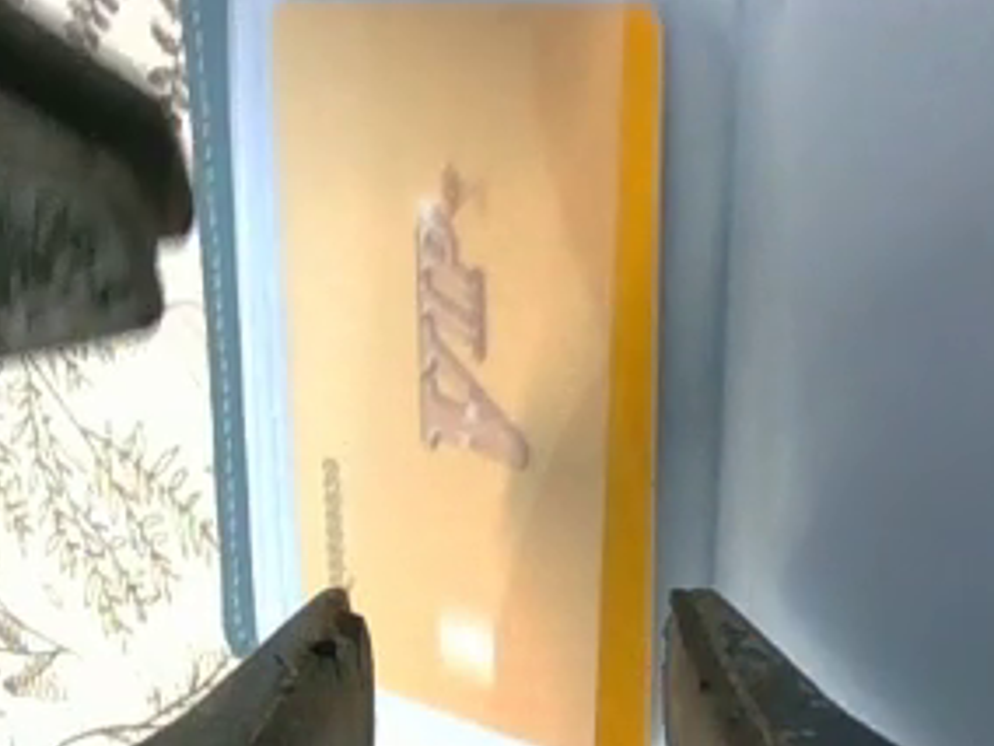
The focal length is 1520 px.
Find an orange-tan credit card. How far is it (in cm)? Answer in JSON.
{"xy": [463, 110], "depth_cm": 16.3}
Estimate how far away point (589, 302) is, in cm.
16.0
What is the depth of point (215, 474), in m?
0.22
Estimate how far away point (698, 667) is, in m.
0.12
